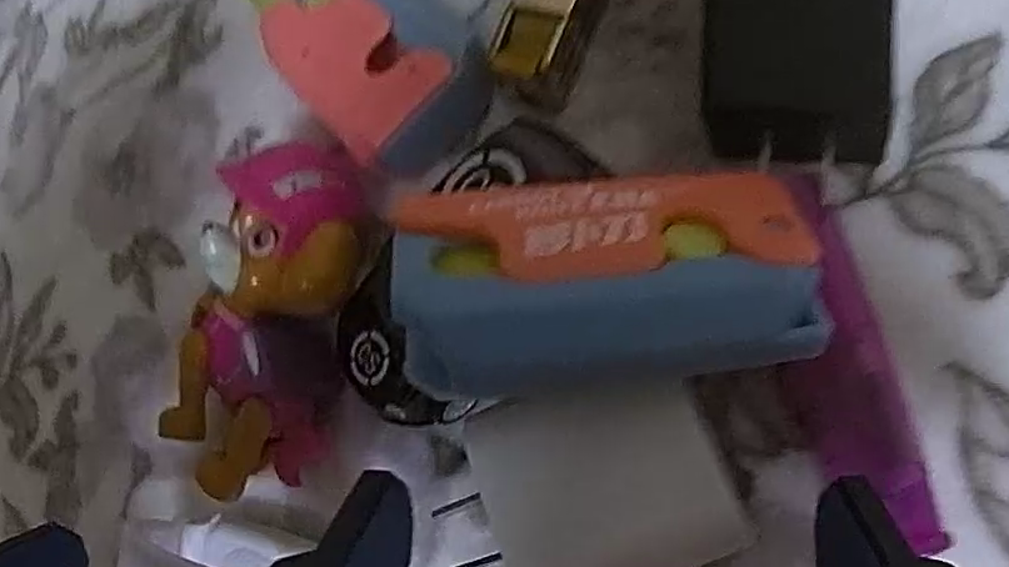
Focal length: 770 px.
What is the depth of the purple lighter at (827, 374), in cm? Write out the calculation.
Physical size ≈ 2.1 cm
Edge pixels: (784, 390), (888, 354)
Apparent size = √((888 − 784)² + (390 − 354)²) = 110 px
Depth = focal length × physical size / apparent size = 770 × 2.1 / 110 = 14.7 cm
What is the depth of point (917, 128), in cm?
15.9
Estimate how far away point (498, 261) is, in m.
0.121
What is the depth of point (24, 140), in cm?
24.8
